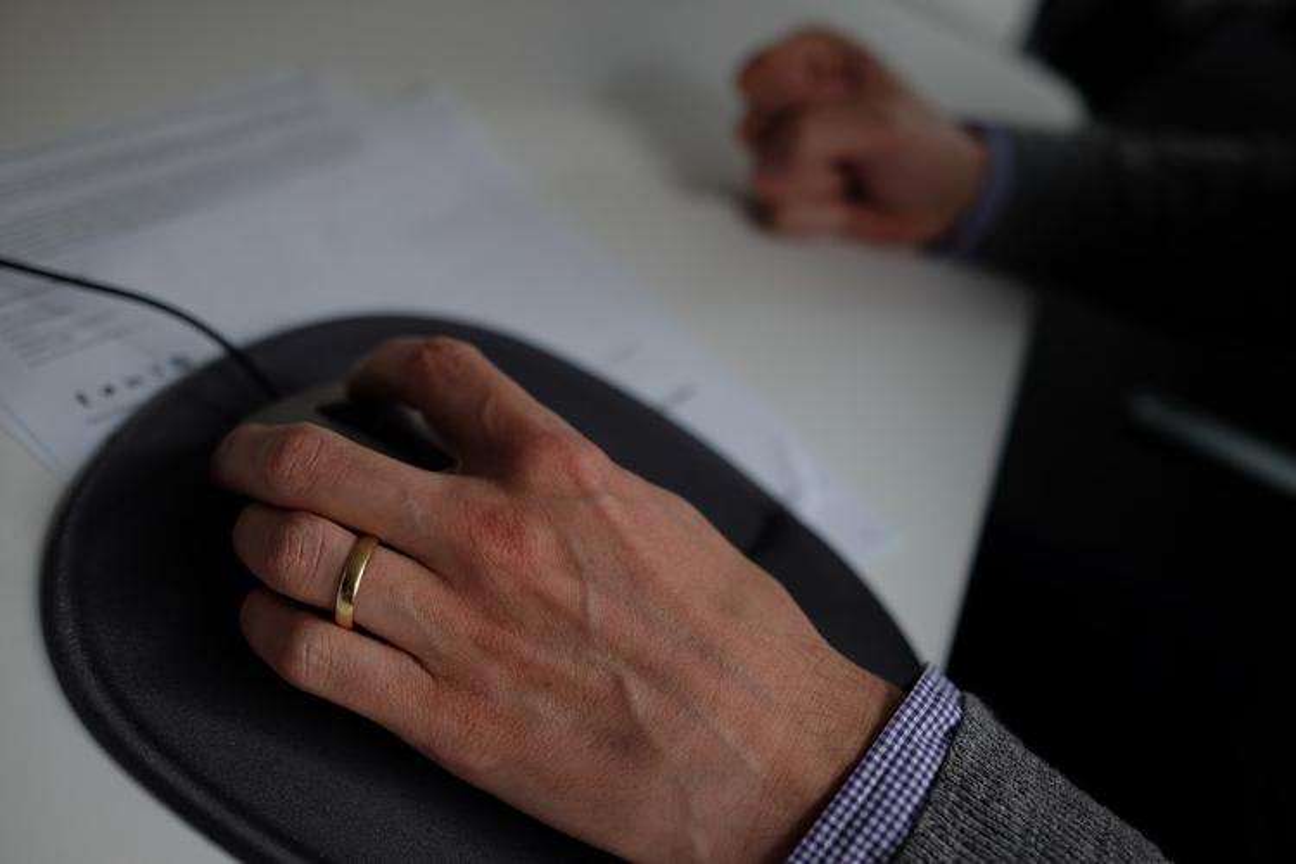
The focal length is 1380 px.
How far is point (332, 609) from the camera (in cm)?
30.3
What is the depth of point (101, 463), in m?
0.33
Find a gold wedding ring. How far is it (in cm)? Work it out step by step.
Pixel: (353, 579)
Opposite edges: (339, 626), (367, 534)
Size in pixels = √((367 − 339)² + (626 − 534)²) = 96 px
True size ≈ 2.1 cm
Depth = focal length × true size / size in pixels = 1380 × 2.1 / 96 = 30.2 cm
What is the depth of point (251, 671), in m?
0.31
